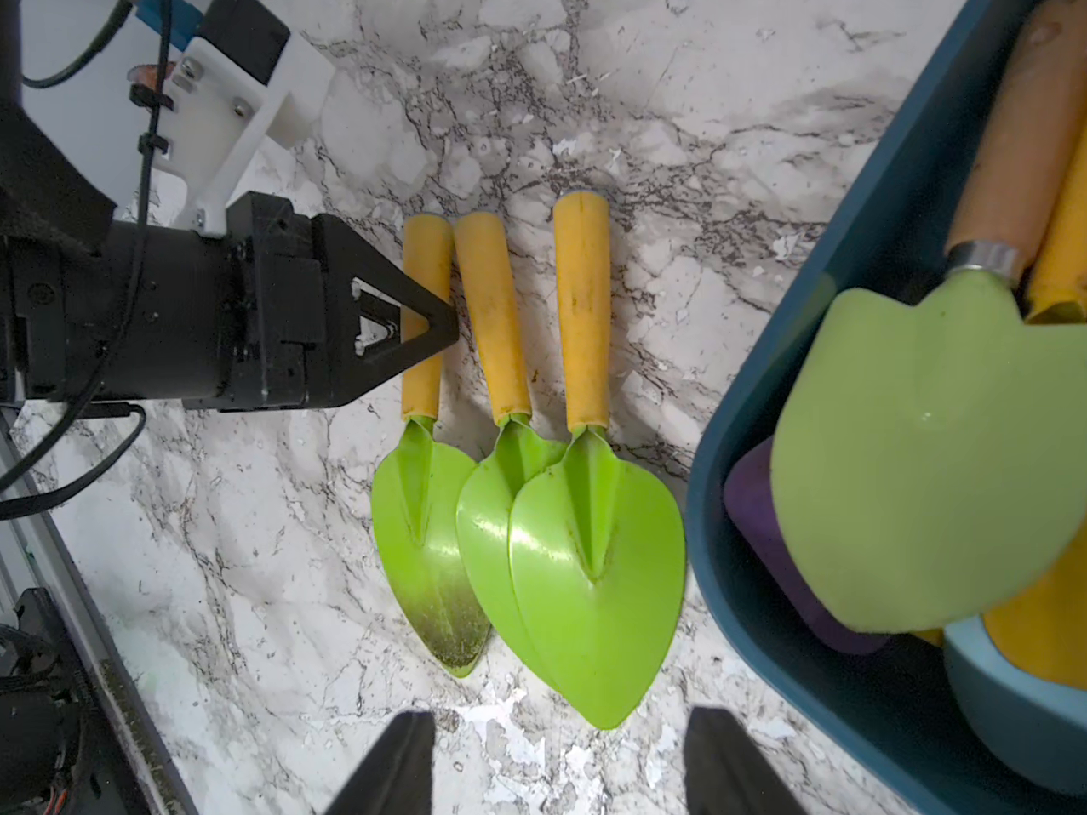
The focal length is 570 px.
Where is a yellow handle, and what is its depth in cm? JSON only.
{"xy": [481, 237], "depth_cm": 27.0}
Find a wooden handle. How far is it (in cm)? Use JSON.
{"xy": [1060, 53], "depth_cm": 16.7}
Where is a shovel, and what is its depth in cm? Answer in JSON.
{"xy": [600, 560], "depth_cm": 22.0}
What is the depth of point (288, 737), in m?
0.303
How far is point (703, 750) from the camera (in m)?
0.091
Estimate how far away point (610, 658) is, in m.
0.223
